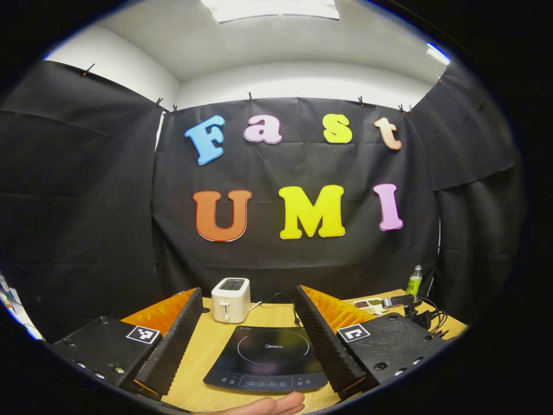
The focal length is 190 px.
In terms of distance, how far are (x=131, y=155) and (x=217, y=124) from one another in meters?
0.556

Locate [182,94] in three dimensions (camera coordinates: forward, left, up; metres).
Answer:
(1.654, 1.096, 1.608)

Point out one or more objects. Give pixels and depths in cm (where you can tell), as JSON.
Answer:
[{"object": "cooktop", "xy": [268, 357]}, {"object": "boxy white toaster", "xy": [230, 300], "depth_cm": 54.2}]

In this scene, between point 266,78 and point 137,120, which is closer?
point 137,120

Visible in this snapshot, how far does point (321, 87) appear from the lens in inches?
54.56

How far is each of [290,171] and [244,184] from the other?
256 millimetres

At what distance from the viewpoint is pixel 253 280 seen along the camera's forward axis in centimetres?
86.1

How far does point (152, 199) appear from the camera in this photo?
34.99 inches

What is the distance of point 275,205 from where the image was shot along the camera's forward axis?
93.6cm

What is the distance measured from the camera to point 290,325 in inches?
21.36

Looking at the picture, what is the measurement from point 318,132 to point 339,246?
2.459ft

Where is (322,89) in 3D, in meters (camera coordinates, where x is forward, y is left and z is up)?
(1.376, -0.481, 1.256)

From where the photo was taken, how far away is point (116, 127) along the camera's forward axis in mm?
606

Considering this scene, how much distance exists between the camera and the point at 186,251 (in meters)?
0.866

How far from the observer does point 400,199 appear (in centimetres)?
88.0

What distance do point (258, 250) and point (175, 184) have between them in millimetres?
621

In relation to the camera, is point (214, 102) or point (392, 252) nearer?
point (392, 252)
